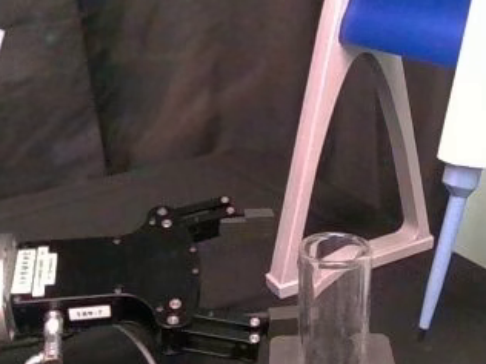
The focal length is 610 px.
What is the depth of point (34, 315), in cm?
30.9
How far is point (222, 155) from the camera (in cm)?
81.4
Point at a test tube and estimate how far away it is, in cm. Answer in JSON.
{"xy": [337, 360], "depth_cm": 13.8}
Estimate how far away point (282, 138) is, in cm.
86.1
